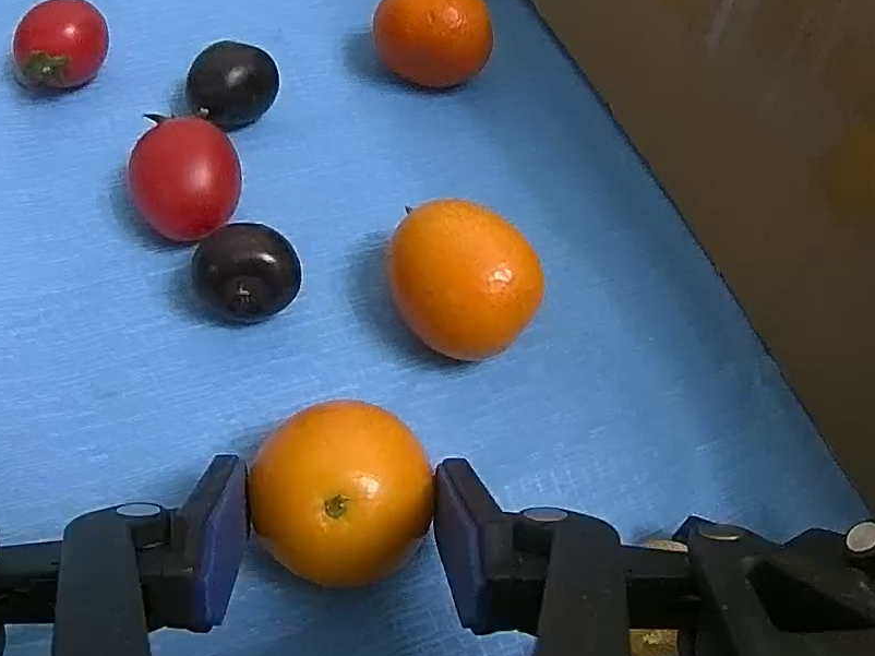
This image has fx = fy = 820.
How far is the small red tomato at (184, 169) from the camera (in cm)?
22.5
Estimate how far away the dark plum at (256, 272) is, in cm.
20.3
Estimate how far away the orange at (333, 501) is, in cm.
15.1
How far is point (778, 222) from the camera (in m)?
0.202
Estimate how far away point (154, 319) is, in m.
0.208
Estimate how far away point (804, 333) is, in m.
0.202
